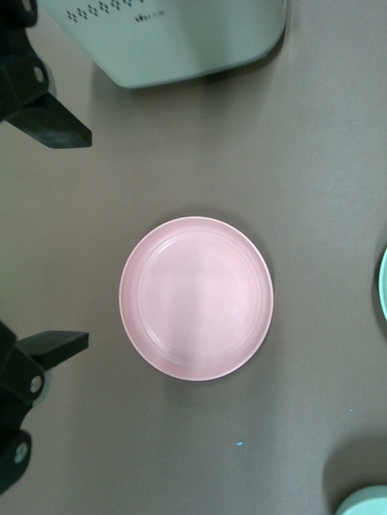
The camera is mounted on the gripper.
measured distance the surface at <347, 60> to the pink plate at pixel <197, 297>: 13.1 inches
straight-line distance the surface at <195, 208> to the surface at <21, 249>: 12.1 inches
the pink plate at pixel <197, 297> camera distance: 15.8 inches
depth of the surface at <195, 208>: 16.3 inches
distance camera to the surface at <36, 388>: 4.1 inches
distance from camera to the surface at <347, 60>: 14.2 inches
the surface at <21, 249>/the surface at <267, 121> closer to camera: The surface at <267, 121>
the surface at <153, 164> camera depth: 17.3 inches
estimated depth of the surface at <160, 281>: 16.5 inches
